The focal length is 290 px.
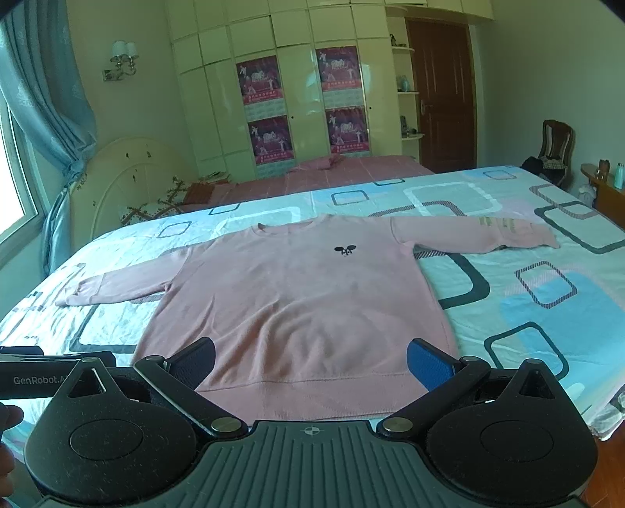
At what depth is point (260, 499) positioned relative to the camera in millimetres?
37

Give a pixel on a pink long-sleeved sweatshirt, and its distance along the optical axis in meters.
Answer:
[297,305], 0.463 meters

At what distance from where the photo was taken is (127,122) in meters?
1.496

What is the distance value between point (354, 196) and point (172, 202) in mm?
1526

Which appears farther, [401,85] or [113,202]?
[401,85]

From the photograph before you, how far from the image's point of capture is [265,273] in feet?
1.843

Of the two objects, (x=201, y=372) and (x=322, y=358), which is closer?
(x=201, y=372)

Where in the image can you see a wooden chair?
[555,149]

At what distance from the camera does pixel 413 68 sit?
8.449 ft

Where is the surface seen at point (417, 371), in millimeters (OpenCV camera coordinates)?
(46, 45, 117)

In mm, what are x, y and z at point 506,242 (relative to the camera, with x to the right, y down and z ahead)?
(406, -57, 514)

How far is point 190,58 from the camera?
6.745 ft

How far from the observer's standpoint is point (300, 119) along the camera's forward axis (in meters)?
2.516

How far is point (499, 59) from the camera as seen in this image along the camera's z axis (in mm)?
2068

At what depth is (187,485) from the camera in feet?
0.122

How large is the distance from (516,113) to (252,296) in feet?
10.767

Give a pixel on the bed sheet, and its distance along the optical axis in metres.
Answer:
(527,297), 0.382 metres

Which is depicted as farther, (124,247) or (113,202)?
(113,202)

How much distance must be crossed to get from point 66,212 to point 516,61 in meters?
3.789

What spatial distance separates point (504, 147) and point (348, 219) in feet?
10.156
